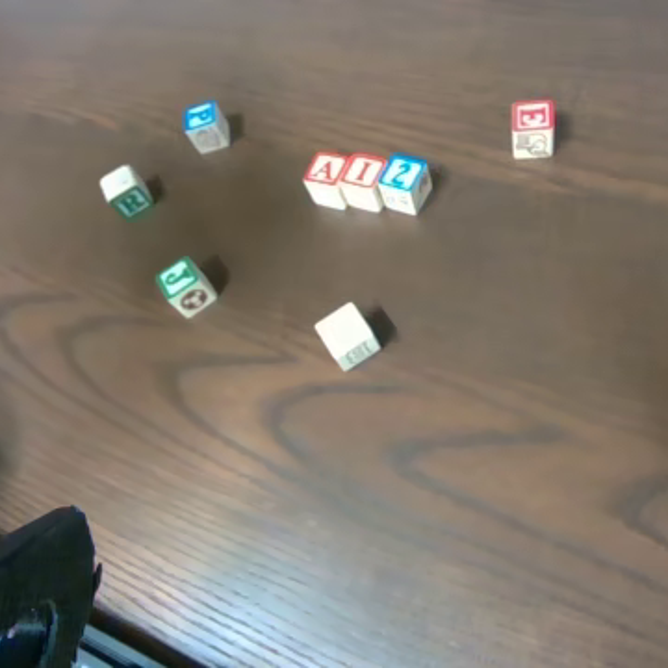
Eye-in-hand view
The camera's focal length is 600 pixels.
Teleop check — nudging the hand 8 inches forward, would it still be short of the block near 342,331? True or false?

true

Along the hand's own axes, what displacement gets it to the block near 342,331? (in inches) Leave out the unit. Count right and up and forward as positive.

(-1.0, -3.9, 11.8)

